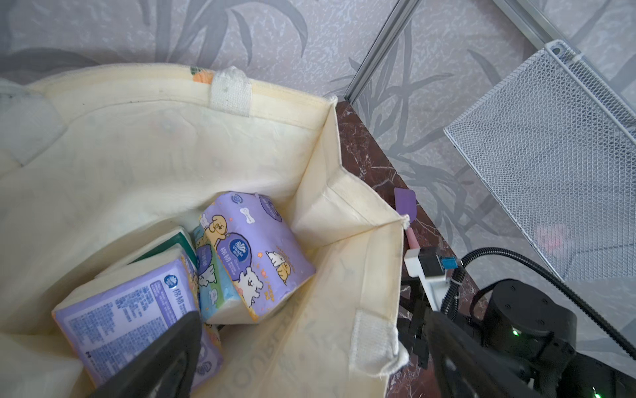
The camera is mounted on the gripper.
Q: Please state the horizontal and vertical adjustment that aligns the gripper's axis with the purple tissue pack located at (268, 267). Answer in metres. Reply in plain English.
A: To line the gripper up with the purple tissue pack located at (268, 267) in its own frame, it should move 0.052 meters to the left and 0.085 meters down.
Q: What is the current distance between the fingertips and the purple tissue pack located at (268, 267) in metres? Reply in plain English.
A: About 0.158 meters from the purple tissue pack located at (268, 267).
